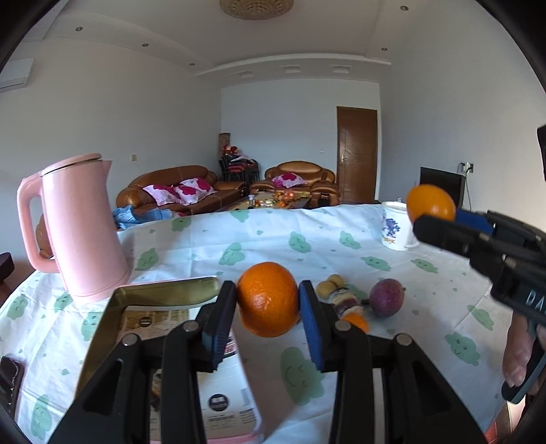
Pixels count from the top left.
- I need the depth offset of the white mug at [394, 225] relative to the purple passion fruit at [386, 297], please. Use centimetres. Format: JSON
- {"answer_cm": 18.5}
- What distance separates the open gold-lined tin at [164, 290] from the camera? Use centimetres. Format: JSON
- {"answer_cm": 24.3}
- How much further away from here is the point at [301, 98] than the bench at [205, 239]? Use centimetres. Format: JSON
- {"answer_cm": 331.6}
